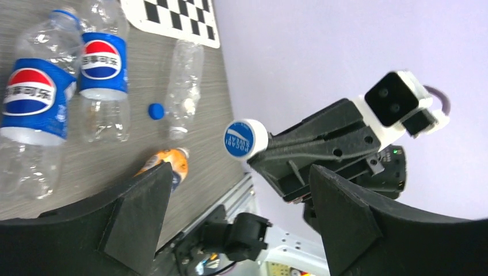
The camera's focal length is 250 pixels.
**A curtain drawn sideways across the camera's view hides the white cap seen at (244, 133) sooner than the blue cap seen at (156, 109). Was it drawn from the left or right?
(A) right
(B) left**
(A) right

**If a fog effect that thickens with distance were added to this image, which of the white cap seen at (244, 133) or the blue cap seen at (156, 109) would look more washed out?
(A) the white cap
(B) the blue cap**
(B) the blue cap

**In a per-half count of items, which half's total, left or right, does the blue cap seen at (156, 109) not add to?
(A) right
(B) left**
(A) right

